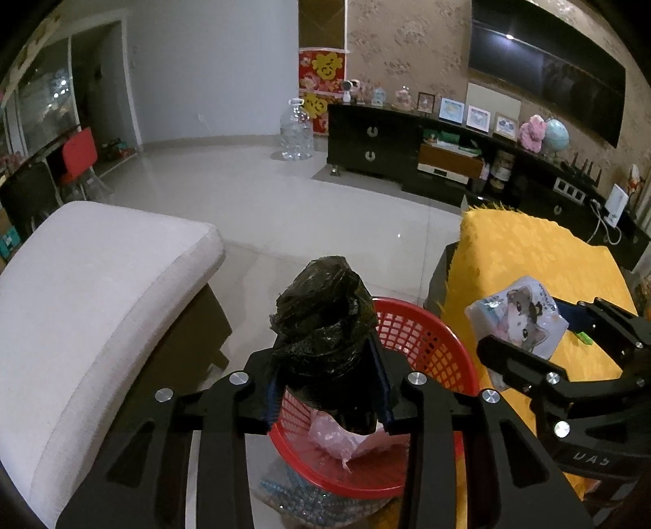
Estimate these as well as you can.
### Checking: how far is the black TV cabinet at column 373, row 141 from the crumpled black plastic bag at column 325, row 318?
About 129.6 cm

### How far off is pixel column 278, row 226 from whoever took this picture?
About 105.5 cm

### How far is pixel column 176, row 231 from me, looking through this camera?
About 35.1 cm

### From where the camera stands, is the crumpled black plastic bag at column 325, row 318 or the black TV cabinet at column 373, row 141 closer?
The crumpled black plastic bag

### please estimate depth for pixel column 203, row 322
About 42.0 cm

### how far away is pixel column 260, row 228 from the camera in this shot
About 105.1 cm

### From this vantage point, how far off is pixel column 414, row 141?
About 110.2 cm

